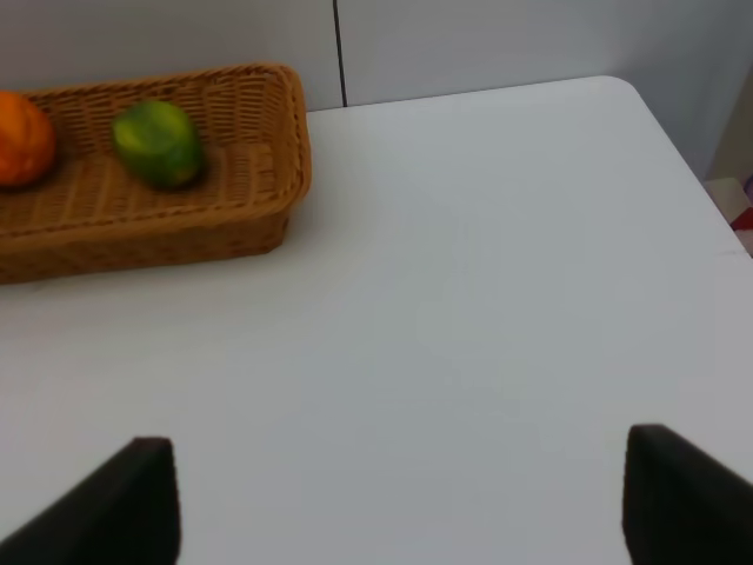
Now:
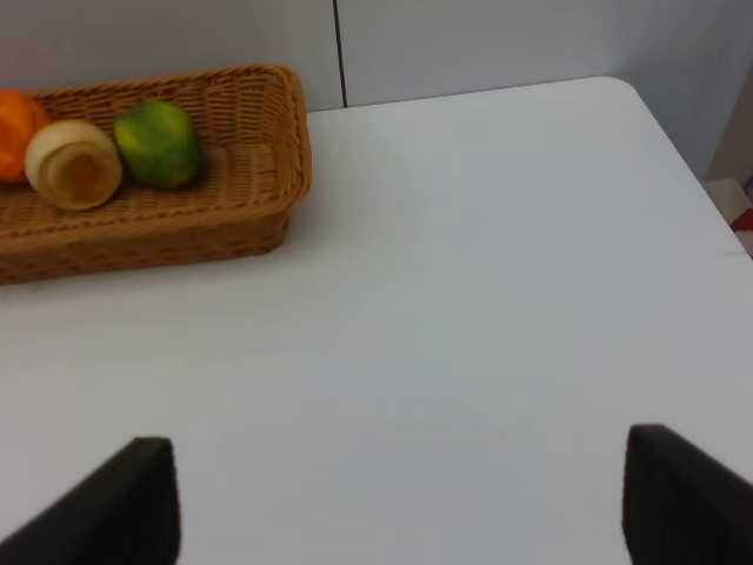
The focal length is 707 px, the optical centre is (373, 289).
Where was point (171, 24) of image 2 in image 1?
[170, 23]
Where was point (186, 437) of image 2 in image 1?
[186, 437]
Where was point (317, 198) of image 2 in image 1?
[316, 197]
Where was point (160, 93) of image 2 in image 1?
[159, 93]
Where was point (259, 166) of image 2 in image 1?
[258, 166]
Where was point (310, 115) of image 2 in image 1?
[309, 115]
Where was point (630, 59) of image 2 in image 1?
[630, 58]
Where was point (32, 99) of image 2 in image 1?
[29, 100]
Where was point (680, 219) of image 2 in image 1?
[680, 219]
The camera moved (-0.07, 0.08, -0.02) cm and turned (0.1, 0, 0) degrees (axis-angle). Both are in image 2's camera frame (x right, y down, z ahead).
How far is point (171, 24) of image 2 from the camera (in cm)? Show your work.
Match in image 1: (170, 23)
Lens distortion: small
Without the rotation = (170, 23) rotated by (-0.1, 0, 0) degrees = (170, 24)
Parallax in x = 170 − 171 = -1 px, too small to triangulate
Estimated depth ≈ 59.1 cm
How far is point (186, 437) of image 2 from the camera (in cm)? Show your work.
Match in image 1: (186, 437)
Lens distortion: small
Without the rotation = (186, 437) rotated by (-0.1, 0, 0) degrees = (186, 438)
Parallax in y = 438 − 437 = 1 px, too small to triangulate
Estimated depth ≈ 43.4 cm
